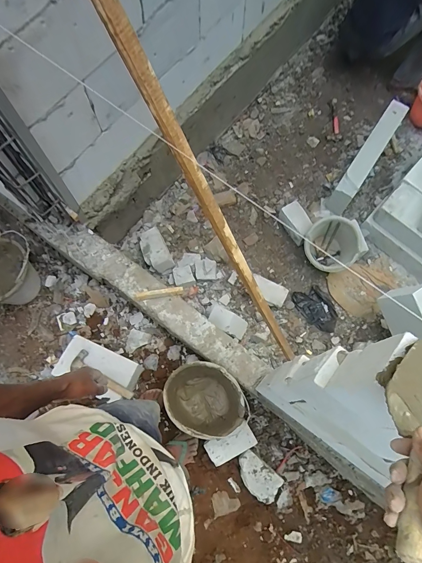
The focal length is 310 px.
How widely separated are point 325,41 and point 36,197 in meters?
2.18

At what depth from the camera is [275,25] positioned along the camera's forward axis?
1934mm

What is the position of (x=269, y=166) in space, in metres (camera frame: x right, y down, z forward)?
(0.338, -0.620, 1.976)

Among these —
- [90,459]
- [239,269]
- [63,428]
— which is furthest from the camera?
[239,269]

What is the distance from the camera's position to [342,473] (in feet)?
3.97

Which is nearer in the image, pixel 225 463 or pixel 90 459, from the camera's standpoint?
pixel 90 459

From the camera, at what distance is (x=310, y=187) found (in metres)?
1.92

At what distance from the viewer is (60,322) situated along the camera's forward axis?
60.71 inches

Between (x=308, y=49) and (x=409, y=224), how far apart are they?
1475 mm

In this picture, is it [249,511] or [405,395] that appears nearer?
[405,395]

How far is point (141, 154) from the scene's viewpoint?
1607mm

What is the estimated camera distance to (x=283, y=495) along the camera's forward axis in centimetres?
122.2

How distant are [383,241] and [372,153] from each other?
43.4 cm

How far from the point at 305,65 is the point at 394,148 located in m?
0.82

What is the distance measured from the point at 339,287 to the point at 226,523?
1.27 m

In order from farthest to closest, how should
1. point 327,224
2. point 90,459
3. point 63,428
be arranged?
1. point 327,224
2. point 63,428
3. point 90,459

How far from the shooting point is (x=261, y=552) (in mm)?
1112

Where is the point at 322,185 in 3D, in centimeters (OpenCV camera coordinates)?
(63.4, -50.2, 191.7)

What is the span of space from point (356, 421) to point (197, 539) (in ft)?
3.17

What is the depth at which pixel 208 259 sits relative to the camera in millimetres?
1740

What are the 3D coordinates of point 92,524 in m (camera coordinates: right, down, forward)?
(-0.117, 0.240, 0.268)

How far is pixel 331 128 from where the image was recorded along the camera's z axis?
209.5cm

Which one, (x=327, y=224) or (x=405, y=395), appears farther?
(x=327, y=224)
